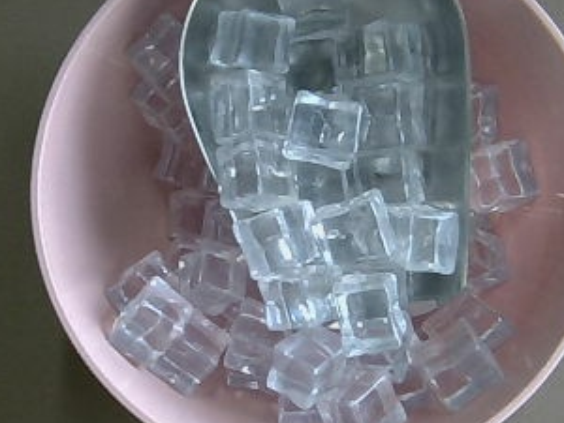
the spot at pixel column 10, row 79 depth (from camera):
40.2 centimetres
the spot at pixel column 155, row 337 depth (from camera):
32.0 centimetres
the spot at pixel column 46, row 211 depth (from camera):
30.1 centimetres
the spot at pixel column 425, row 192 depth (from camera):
31.2 centimetres
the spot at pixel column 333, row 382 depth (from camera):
31.1 centimetres
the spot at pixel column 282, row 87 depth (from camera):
31.8 centimetres
